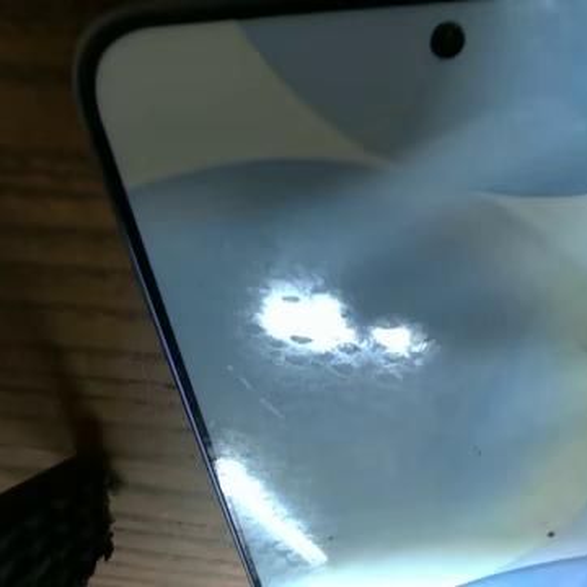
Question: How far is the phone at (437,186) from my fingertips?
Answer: The gap is 5.7 centimeters.

